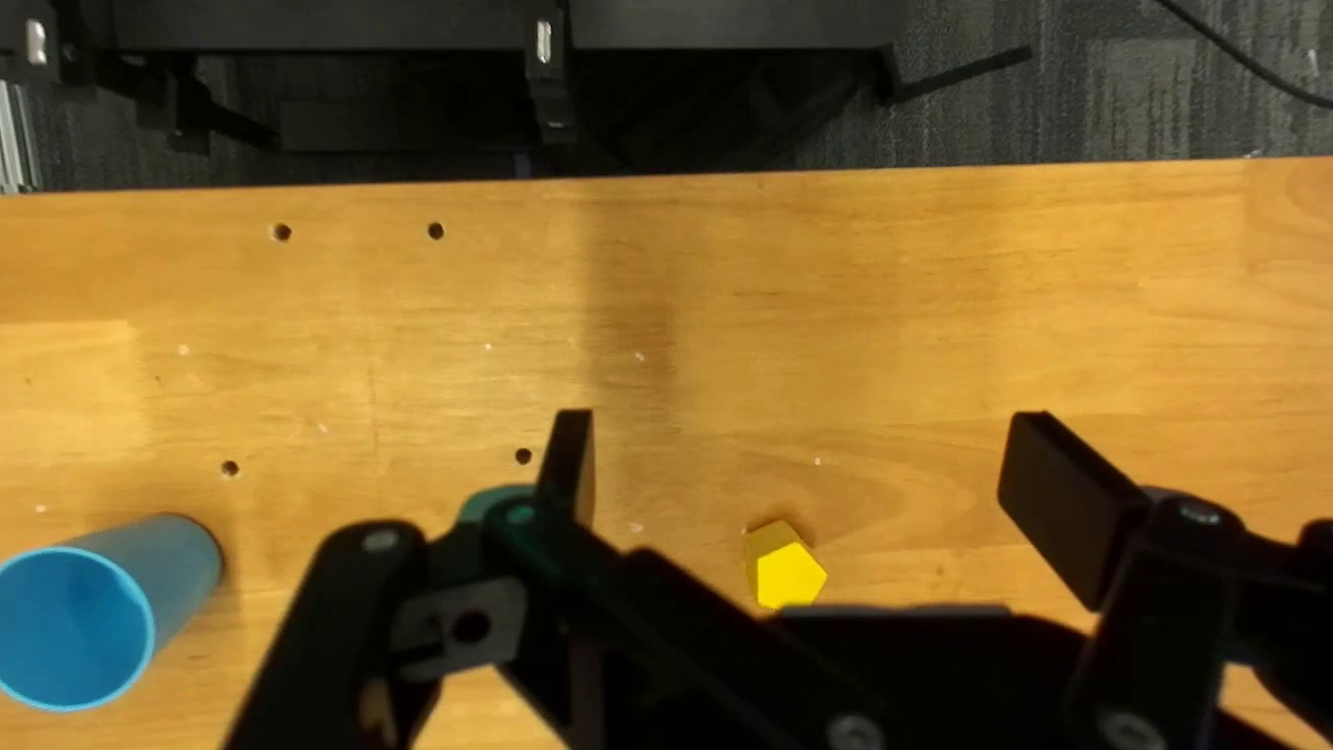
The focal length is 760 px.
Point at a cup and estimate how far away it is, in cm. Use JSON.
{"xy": [104, 592], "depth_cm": 40.9}
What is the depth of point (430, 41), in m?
0.403
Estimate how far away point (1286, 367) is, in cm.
44.7
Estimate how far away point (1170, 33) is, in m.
1.159
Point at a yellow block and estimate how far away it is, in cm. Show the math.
Pixel: (784, 571)
Opposite edges: (747, 569), (815, 559)
Apparent span = sqrt((815 - 747)^2 + (569 - 559)^2) = 69 px
True span: about 3.7 cm
Distance from the camera = focal length * true span / apparent span = 760 * 3.7 / 69 = 40.8 cm
